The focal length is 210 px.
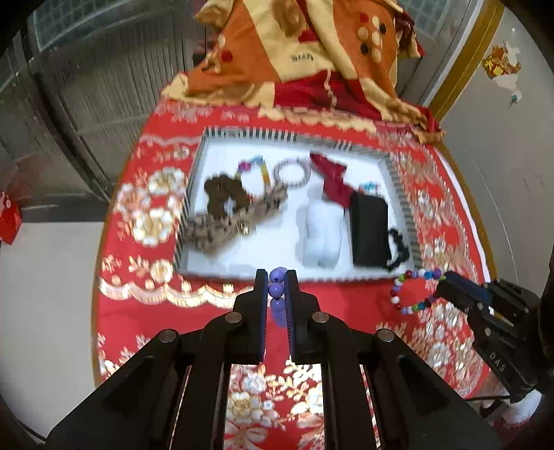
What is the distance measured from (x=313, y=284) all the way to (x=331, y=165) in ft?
0.62

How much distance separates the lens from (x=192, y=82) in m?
0.38

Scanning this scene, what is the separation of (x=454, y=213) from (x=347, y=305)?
36.7cm

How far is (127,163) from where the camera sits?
0.28m

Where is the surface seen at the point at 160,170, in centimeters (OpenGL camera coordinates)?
(-18.4, 9.0, -30.2)

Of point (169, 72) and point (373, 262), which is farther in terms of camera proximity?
point (169, 72)

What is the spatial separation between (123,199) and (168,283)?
14.7 cm

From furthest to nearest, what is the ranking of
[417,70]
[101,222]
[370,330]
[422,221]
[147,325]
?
1. [101,222]
2. [417,70]
3. [422,221]
4. [370,330]
5. [147,325]

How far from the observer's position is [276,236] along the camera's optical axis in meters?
0.28

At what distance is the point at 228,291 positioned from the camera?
24.3 cm

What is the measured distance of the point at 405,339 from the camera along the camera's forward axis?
9.38 inches

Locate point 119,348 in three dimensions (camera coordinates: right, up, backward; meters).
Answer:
(-0.195, -0.153, -0.182)

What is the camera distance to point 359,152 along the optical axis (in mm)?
348

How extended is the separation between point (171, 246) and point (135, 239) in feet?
0.18

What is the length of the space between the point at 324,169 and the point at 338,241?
12.9 centimetres

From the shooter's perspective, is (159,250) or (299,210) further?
(299,210)

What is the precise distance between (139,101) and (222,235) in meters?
0.76

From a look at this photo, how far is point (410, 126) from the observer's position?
1.528ft

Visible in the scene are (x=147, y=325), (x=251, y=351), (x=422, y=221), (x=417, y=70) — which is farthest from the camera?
(x=417, y=70)

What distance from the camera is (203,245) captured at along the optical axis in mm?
236

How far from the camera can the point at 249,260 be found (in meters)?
0.26

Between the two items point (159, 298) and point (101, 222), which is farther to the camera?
point (101, 222)

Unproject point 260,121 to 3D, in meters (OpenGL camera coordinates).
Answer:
(-0.026, 0.205, -0.380)
